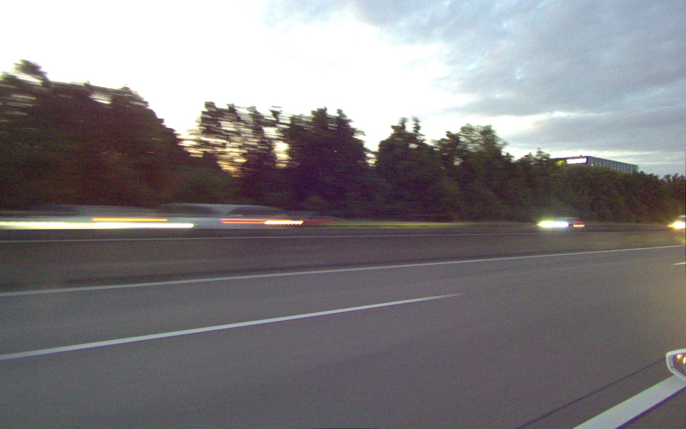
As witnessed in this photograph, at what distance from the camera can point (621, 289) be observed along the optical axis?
24.7 feet

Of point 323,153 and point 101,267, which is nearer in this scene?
point 101,267

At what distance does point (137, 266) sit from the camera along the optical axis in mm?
7687

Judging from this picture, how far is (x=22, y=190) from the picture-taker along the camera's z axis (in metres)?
26.1

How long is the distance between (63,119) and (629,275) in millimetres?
37977

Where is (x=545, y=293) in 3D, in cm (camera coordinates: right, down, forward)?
(397, 146, 699)

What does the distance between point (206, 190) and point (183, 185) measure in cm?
198

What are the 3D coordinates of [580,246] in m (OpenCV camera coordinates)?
(11.54, 1.39, 17.27)

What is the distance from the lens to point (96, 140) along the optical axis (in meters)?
29.3

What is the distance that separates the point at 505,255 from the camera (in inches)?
549

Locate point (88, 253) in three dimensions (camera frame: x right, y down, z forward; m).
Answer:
(-5.35, 0.73, 7.33)

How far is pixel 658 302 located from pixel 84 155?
3420 cm

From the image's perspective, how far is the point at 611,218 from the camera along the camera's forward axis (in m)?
75.3

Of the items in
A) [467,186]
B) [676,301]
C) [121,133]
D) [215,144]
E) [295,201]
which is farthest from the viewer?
[467,186]

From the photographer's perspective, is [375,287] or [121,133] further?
[121,133]

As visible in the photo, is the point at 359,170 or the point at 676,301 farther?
the point at 359,170

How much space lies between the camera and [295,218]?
1590cm

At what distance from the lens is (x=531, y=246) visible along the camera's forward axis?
15.2 metres

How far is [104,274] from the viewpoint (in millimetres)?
7336

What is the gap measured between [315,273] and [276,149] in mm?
34502

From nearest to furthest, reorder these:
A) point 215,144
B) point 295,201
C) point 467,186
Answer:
point 215,144 → point 295,201 → point 467,186

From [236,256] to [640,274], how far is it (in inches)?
428

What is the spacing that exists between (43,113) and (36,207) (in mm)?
6801
